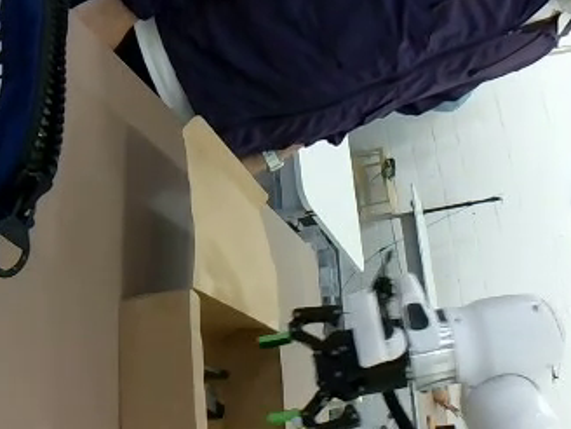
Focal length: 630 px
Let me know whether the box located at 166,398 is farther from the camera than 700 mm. No.
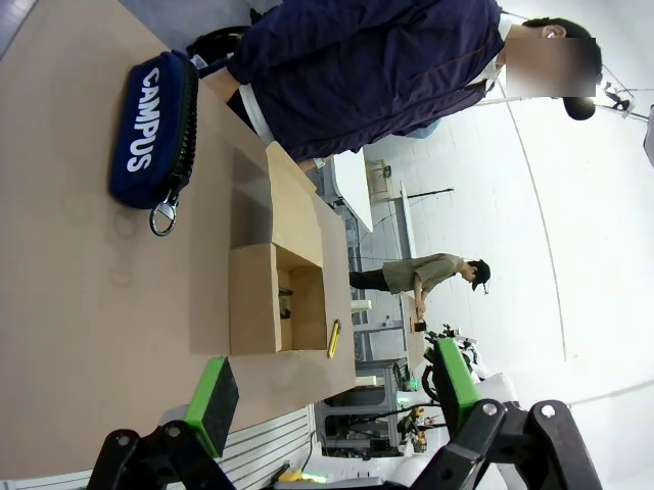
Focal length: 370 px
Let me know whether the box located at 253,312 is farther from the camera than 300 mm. Yes.
